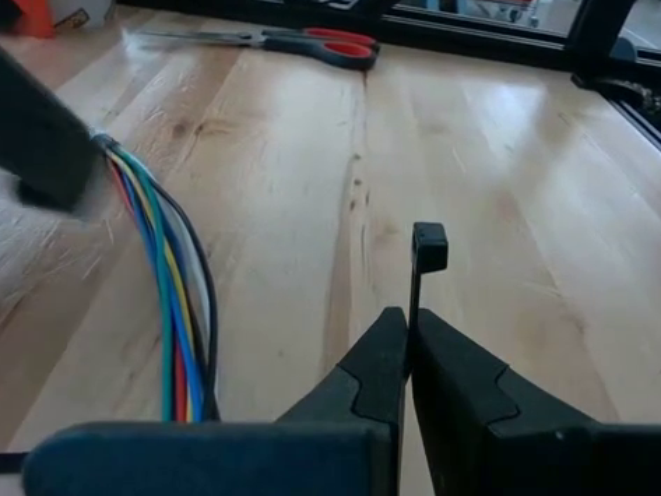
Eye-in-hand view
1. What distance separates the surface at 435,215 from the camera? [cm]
21.6 cm
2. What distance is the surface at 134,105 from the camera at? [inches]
10.7 in
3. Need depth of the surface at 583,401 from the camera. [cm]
14.3 cm
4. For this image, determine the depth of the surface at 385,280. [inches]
7.0 in
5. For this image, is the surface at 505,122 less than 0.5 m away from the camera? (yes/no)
yes
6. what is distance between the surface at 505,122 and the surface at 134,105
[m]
0.242 m
